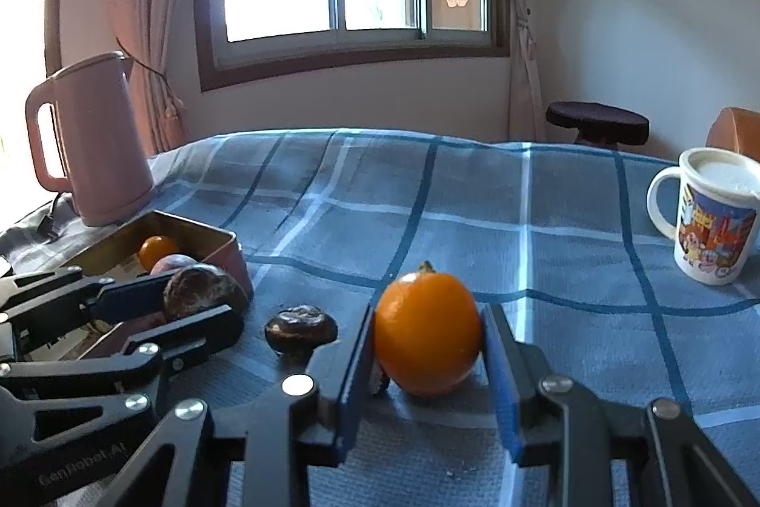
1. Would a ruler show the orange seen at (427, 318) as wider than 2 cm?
Yes
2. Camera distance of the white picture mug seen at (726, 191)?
I'd say 20.8 cm.
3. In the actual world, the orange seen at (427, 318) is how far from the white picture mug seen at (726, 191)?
Estimated: 25.2 cm.
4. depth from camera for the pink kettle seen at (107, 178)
36.5 cm from the camera.
